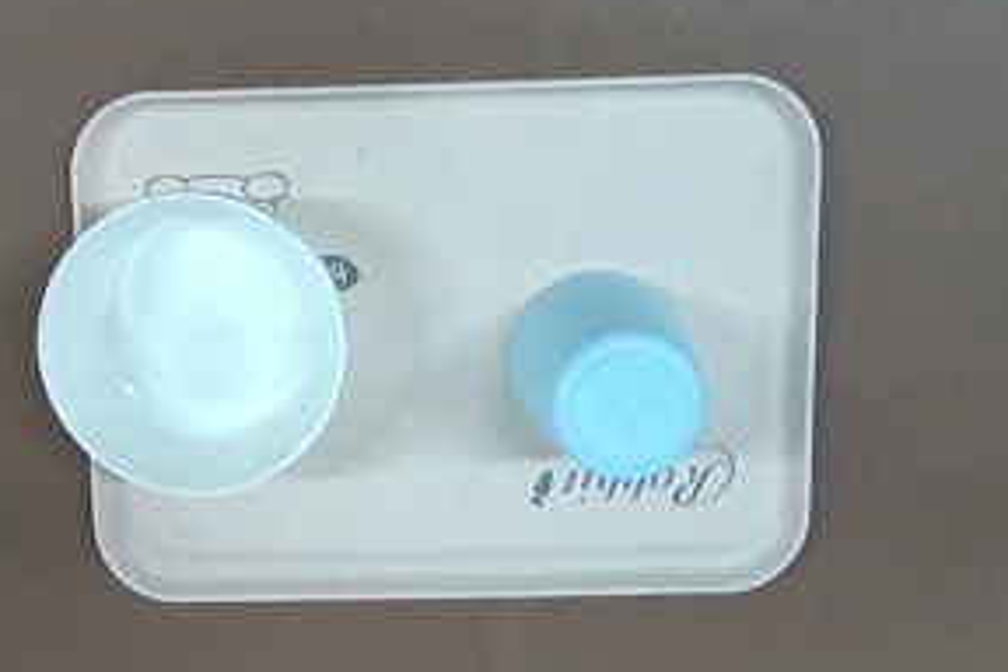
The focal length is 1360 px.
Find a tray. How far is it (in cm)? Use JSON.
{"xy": [726, 502], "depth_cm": 58.2}
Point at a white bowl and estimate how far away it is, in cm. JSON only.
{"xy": [197, 348], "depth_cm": 56.5}
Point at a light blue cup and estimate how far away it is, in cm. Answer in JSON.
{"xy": [600, 383], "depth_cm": 48.7}
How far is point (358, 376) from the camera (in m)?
0.580
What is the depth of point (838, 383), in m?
0.572
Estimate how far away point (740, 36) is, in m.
0.548
